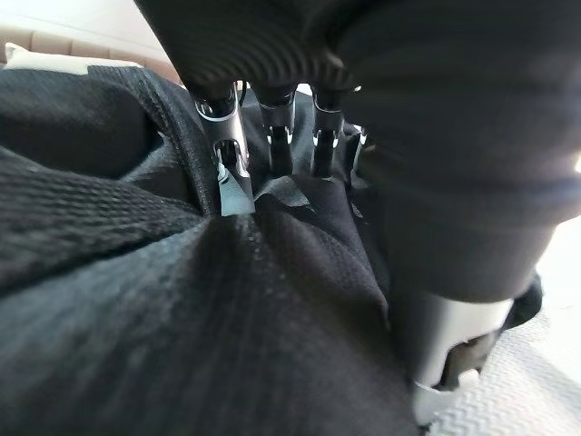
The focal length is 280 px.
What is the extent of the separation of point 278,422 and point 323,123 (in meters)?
0.127

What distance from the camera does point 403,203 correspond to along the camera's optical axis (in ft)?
0.202

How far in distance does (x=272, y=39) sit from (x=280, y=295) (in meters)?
0.062

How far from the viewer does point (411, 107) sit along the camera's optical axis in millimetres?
53

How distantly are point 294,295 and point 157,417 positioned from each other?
0.115 feet

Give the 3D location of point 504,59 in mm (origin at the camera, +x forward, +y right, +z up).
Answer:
(42, 31, 26)

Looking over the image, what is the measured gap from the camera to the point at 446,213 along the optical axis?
0.184ft

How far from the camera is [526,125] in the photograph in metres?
0.046

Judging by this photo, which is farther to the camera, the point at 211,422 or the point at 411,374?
the point at 411,374

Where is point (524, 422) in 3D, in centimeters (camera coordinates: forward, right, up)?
(9.0, 7.3, -6.0)

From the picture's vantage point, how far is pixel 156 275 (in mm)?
61

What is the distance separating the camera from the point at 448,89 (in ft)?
0.157

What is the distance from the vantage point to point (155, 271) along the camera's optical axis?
62mm

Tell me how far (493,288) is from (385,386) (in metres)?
0.034

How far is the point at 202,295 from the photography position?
2.43 inches

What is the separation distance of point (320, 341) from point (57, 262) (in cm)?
5.5

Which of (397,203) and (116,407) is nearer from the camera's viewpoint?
(116,407)

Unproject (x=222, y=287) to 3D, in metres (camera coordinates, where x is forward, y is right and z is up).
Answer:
(0.065, -0.017, -0.012)

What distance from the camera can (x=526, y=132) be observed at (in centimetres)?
4.6

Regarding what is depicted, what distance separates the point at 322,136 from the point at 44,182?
11.5 centimetres

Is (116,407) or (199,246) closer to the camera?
(116,407)
